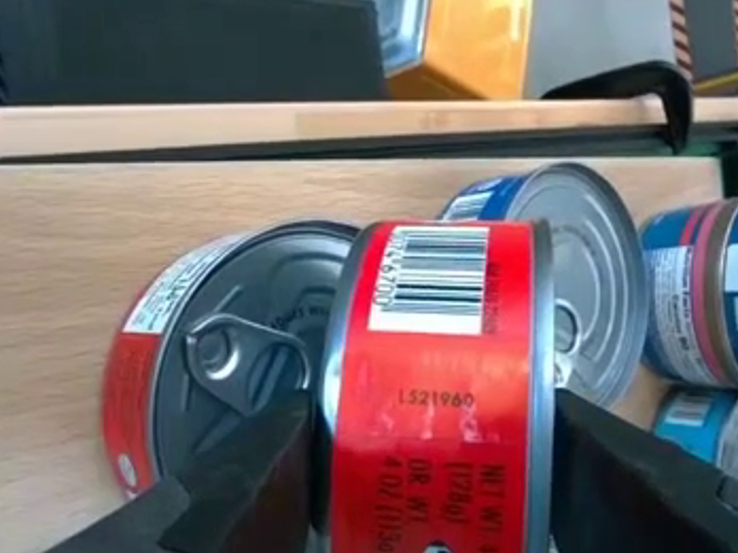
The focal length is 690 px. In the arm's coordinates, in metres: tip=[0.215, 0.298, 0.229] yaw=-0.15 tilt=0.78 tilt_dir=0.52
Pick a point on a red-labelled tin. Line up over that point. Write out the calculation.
Red-labelled tin: at (437, 437)
Going straight down, the gripper lands at: (206, 398)
Gap right in the image ≈ -0.011 m, ignoring height (the point only appears right of the landing spot because of the viewpoint)
Gap up in the image ≈ -0.002 m
Image right, in the arm's axes = (cos(yaw), sin(yaw)) = (cos(-0.15), sin(-0.15)) = (0.989, -0.149)
Image up, in the arm's axes = (-sin(yaw), cos(yaw)) = (0.149, 0.989)
Move = gap right × image right + gap up × image up = -0.011 × (0.989, -0.149) + (-0.002) × (0.149, 0.989) = (-0.011, 0.000) m
New position = tip + move = (0.215, 0.298) + (-0.011, 0.000) = (0.204, 0.298) m
Length of the move = √((-0.011)² + 0.000²) = 0.011 m
Lined up to begin with (within 0.02 m)? 0.011 < 0.02, so yes
